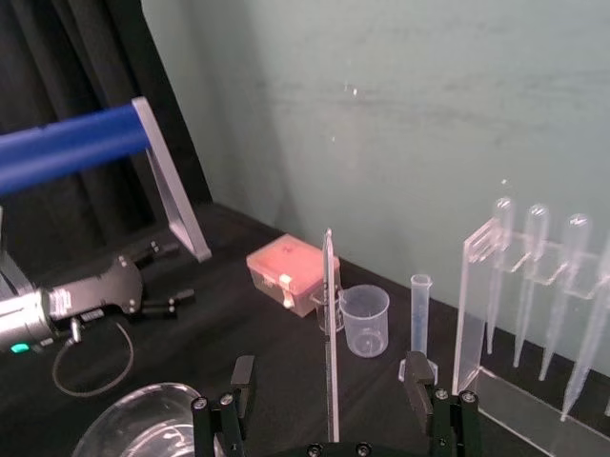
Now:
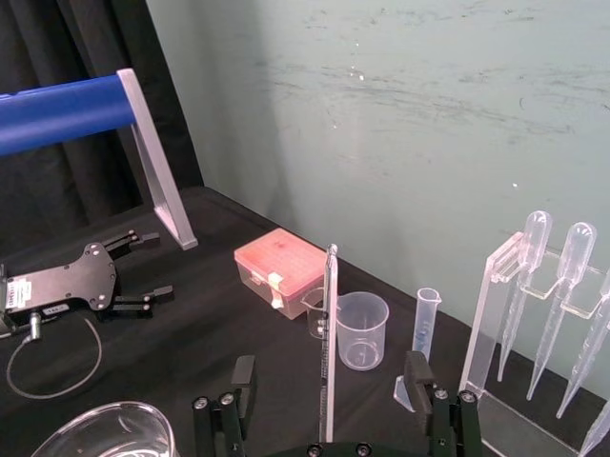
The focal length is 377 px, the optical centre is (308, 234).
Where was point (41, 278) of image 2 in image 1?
[78, 288]
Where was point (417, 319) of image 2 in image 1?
[413, 303]
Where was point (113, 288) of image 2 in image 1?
[142, 294]
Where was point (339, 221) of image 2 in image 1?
[344, 227]
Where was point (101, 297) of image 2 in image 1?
[131, 302]
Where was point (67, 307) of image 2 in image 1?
[101, 312]
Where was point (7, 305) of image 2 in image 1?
[50, 312]
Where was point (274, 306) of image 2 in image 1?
[285, 305]
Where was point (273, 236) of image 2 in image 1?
[281, 242]
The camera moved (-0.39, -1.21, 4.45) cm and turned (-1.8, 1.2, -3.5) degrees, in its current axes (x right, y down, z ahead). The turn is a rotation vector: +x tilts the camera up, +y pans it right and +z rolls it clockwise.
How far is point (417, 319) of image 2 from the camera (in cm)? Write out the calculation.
Match in image 1: (413, 303)
Lens distortion: small
Without the rotation = (413, 303) rotated by (1.8, -1.2, 3.5) degrees = (400, 296)
Parallax in y = 296 - 319 = -23 px
Pixels from centre = 296 - 234 = 62 px
Depth = (focal length * move down - pixels from centre * move ahead) / parallax = (377 * (-1.21) - 62 * 4.45) / (-23) = (-456.17 - 275.9) / (-23) = -732.07 / (-23) = 31.8 cm
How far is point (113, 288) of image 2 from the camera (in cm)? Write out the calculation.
Match in image 1: (142, 294)
Lens distortion: small
Without the rotation = (142, 294) rotated by (1.8, -1.2, 3.5) degrees = (130, 272)
Parallax in x = 130 - 113 = 17 px
Pixels from centre = 130 - 308 = -178 px
Depth = (focal length * move right - pixels from centre * move ahead) / parallax = (377 * (-0.39) - (-178) * 4.45) / 17 = (-147.03 - (-792.1)) / 17 = 645.07 / 17 = 37.9 cm
